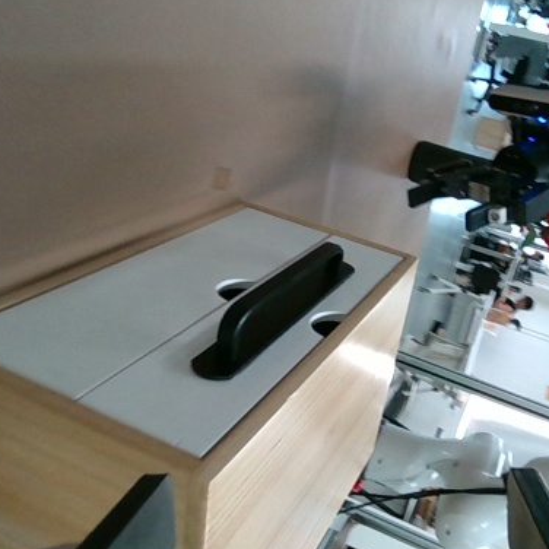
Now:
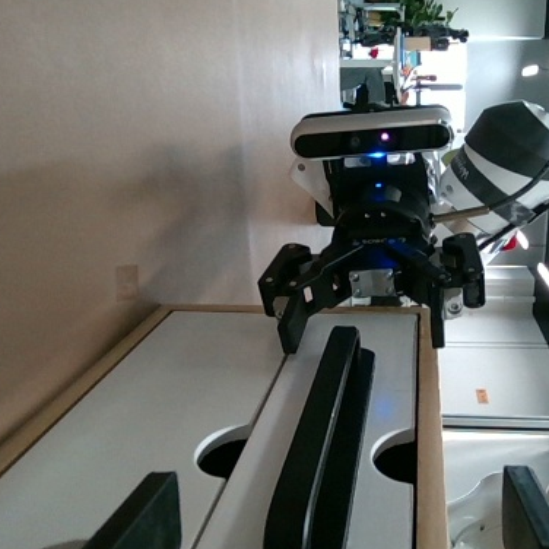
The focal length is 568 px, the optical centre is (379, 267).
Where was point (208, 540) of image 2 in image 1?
[205, 321]
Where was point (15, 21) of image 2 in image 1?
[190, 4]
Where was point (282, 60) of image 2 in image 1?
[407, 34]
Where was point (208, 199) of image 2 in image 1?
[300, 135]
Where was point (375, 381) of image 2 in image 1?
[344, 285]
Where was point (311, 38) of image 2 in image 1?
[448, 15]
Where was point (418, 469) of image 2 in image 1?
[332, 331]
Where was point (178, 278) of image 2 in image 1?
[260, 185]
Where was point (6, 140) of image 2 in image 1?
[167, 75]
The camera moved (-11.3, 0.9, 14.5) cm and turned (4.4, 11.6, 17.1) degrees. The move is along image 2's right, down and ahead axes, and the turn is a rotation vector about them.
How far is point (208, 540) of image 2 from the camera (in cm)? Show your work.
Match in image 1: (205, 321)
Lens distortion: small
With the camera's turn undone = (205, 321) rotated by (-4.4, -11.6, -17.1) degrees = (101, 444)
Disparity in x = 101 − 208 = -107 px
Pixels from centre = 101 − 379 = -278 px
Depth = (focal length × move right − pixels from centre × move ahead) ÷ disparity = (568 × (-11.3) − (-278) × 14.5) ÷ (-107) = (-6418.4 − (-4031)) ÷ (-107) = -2387.4 ÷ (-107) = 22.3 cm
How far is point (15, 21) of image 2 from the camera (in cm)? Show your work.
Match in image 1: (190, 4)
Lens distortion: small
With the camera's turn undone = (190, 4) rotated by (-4.4, -11.6, -17.1) degrees = (-11, 119)
Disparity in y = 119 − 21 = 98 px
Pixels from centre = 119 − 267 = -148 px
Depth = (focal length × move down − pixels from centre × move ahead) ÷ disparity = (568 × 0.9 − (-148) × 14.5) ÷ 98 = (511.2 − (-2146)) ÷ 98 = 2657.2 ÷ 98 = 27.1 cm
